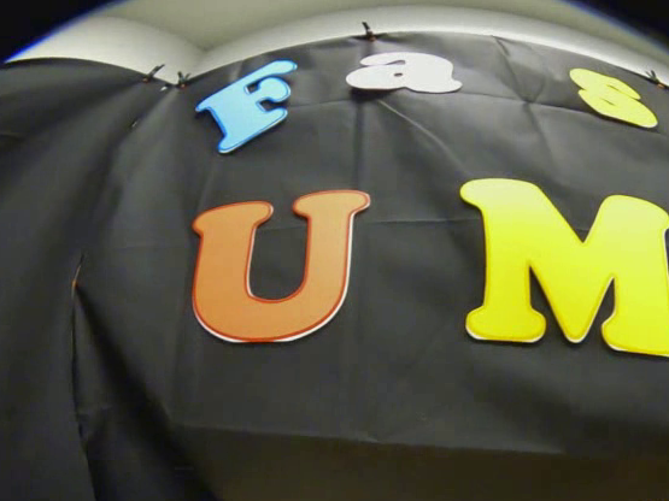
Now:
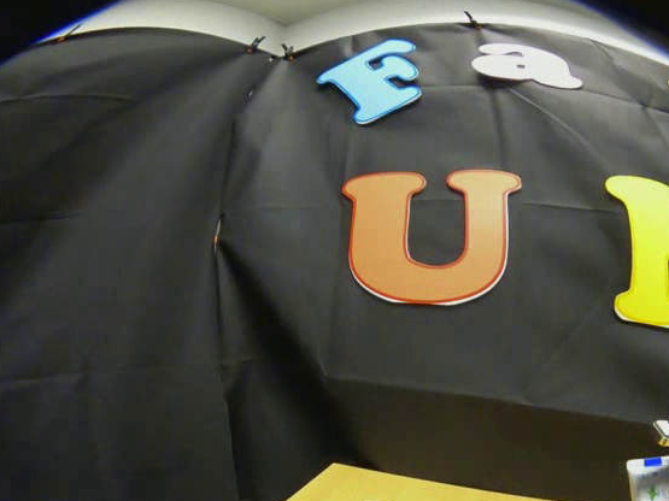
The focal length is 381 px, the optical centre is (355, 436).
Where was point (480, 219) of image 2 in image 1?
[322, 245]
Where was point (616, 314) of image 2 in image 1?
[468, 334]
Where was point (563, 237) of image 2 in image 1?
[411, 255]
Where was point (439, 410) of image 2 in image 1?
[281, 451]
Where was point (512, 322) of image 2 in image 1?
[353, 352]
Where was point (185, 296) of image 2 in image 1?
[42, 344]
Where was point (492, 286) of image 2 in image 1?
[331, 316]
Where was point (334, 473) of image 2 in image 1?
out of view
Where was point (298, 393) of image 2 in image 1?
[150, 439]
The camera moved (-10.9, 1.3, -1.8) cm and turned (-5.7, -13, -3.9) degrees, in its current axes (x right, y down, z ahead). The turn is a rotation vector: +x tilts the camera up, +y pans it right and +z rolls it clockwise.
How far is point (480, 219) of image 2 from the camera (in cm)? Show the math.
In image 1: (322, 245)
Lens distortion: too large to triangulate
Estimated depth: about 49.0 cm
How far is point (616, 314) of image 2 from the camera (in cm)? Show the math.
In image 1: (468, 334)
Lens distortion: too large to triangulate
Estimated depth: about 43.5 cm
